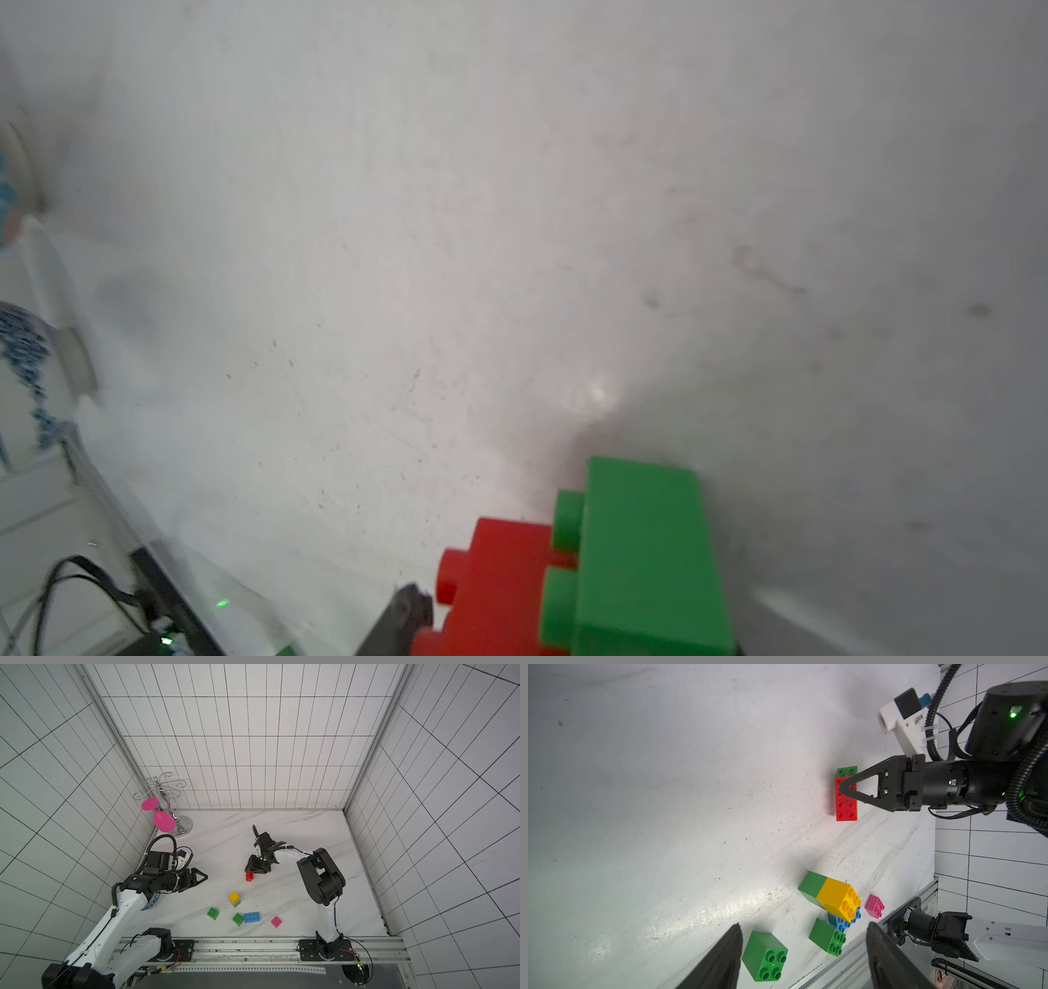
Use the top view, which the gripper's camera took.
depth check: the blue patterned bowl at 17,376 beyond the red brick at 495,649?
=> yes
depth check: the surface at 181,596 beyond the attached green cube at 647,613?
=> yes
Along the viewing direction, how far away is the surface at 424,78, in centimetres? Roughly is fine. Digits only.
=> 10
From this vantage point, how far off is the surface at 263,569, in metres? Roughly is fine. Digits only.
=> 0.24
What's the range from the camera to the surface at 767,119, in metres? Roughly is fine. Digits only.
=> 0.06
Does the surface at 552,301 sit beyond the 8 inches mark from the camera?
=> no
